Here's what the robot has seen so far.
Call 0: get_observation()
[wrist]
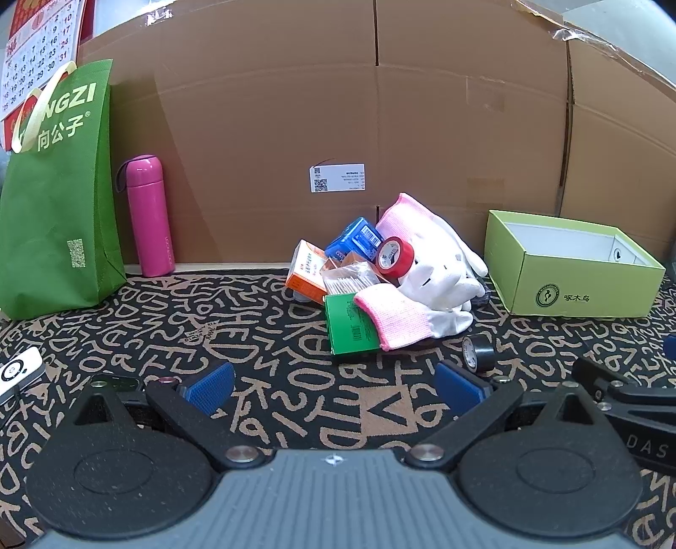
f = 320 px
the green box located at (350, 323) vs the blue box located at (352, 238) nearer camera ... The green box.
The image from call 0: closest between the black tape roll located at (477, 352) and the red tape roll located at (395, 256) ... The black tape roll.
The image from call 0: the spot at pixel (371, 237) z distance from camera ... 41 cm.
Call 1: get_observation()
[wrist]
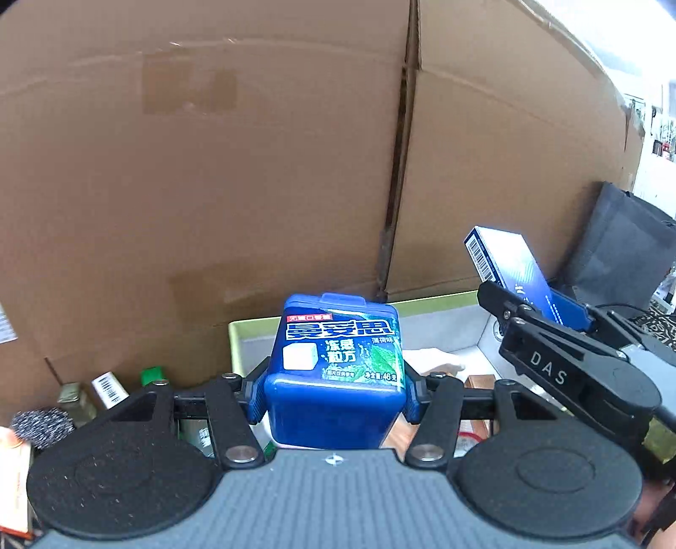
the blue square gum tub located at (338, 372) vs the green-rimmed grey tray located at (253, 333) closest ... The blue square gum tub.
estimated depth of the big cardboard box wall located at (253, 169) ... 21 cm.
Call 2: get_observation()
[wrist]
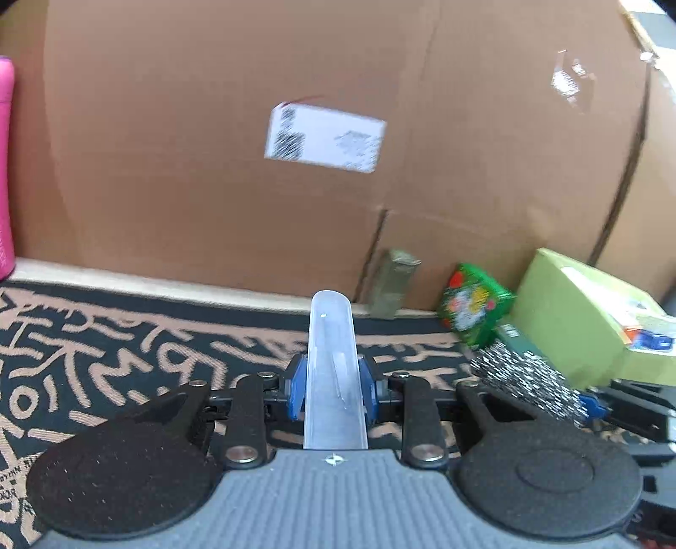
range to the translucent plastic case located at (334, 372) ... 13 cm.
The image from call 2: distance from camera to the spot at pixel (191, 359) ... 18 cm.
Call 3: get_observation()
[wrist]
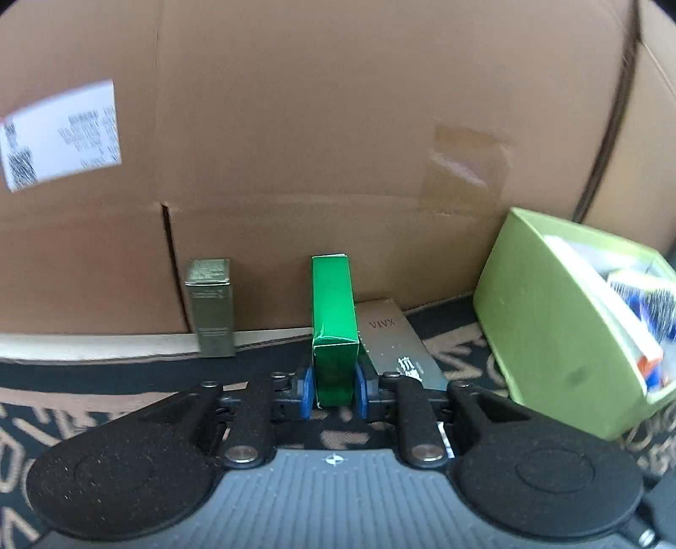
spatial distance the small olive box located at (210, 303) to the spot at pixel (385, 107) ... 14 cm.
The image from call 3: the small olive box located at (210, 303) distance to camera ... 17 cm.
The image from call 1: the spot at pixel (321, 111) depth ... 21 cm.
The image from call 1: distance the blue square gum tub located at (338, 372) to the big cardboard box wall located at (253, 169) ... 17 cm.
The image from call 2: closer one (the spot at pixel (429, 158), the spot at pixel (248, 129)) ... The spot at pixel (248, 129).
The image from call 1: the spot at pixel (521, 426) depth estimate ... 6 cm.
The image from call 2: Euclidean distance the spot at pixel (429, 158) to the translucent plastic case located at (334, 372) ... 19 cm.
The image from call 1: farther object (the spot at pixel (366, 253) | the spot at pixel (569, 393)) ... The spot at pixel (366, 253).
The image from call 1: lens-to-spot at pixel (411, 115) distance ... 24 cm.
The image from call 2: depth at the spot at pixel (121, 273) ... 24 cm.
